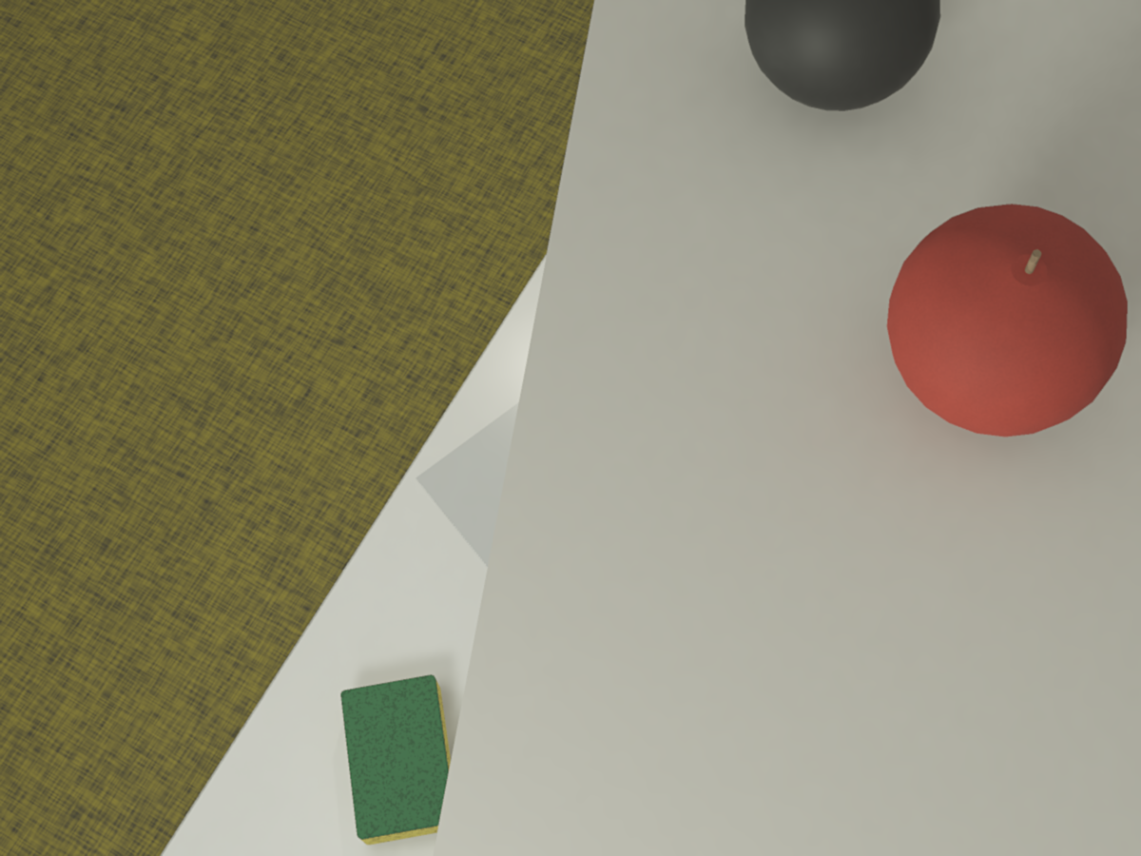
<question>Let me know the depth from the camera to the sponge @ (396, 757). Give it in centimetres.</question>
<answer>115.4 centimetres</answer>
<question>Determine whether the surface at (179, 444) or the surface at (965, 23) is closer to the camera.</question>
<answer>The surface at (965, 23)</answer>
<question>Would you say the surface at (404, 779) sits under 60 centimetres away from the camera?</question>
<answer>No</answer>
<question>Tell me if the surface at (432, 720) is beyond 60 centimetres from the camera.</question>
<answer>Yes</answer>
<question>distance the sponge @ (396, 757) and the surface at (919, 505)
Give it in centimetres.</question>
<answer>71.4 centimetres</answer>
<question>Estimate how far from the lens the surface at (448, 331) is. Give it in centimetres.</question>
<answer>201.5 centimetres</answer>
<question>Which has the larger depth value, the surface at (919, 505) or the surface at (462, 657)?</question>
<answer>The surface at (462, 657)</answer>
